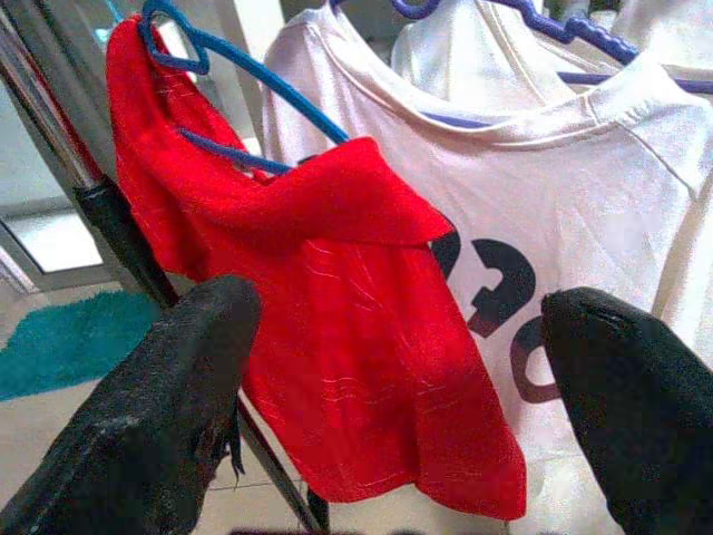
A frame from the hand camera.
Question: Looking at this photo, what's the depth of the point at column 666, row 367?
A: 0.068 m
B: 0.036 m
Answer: A

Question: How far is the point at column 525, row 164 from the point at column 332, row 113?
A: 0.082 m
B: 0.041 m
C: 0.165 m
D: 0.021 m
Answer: C

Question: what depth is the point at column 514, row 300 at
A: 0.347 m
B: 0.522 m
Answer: A

